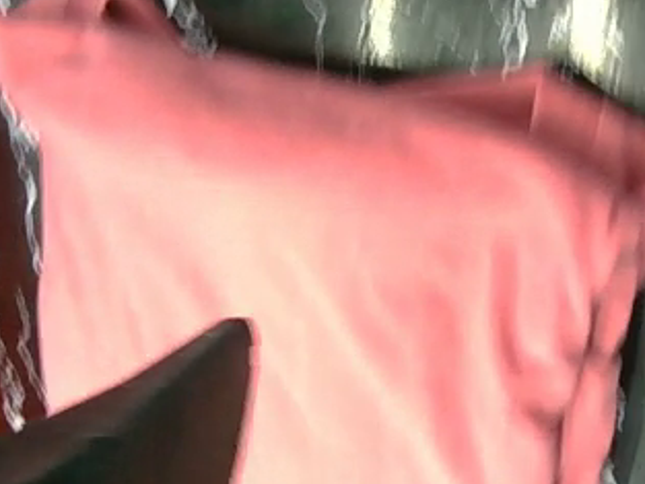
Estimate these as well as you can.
[request] The spot at pixel [505, 13] is less than 42 cm from camera, true?
[reply] Yes
[request] How far is the spot at pixel [590, 104] from where the picture was taken?
[reply] 20.0 cm
[request] What's nearer the camera in this picture, the spot at pixel [314, 38] or the spot at pixel [25, 307]?
[reply] The spot at pixel [314, 38]
[request] 40 cm — is the spot at pixel [318, 227] closer than that to the camera?
[reply] Yes
[request] the depth at the spot at pixel [411, 99]?
[reply] 22.9 cm
[request] Give the 3D distance separating the spot at pixel [345, 213] and the spot at pixel [590, 104].
[reply] 7.4 cm
[request] How far is the spot at pixel [345, 213] from where the picture was taken?
[reply] 22.9 cm
